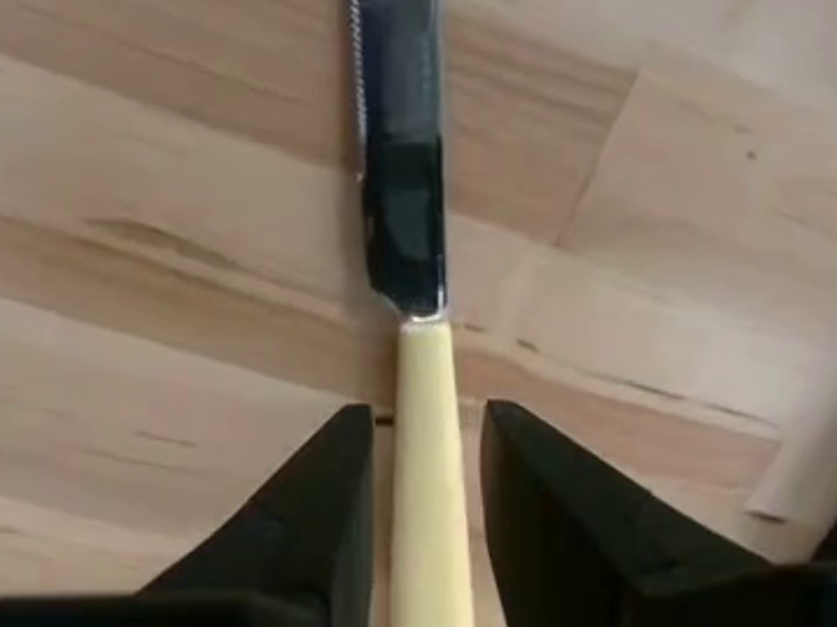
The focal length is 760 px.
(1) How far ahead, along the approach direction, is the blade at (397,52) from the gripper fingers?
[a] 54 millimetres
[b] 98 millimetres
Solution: a
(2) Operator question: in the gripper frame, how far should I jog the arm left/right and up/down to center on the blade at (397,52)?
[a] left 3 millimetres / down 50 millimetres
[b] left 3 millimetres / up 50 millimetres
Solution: b
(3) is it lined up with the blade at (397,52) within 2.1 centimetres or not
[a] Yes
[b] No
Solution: b
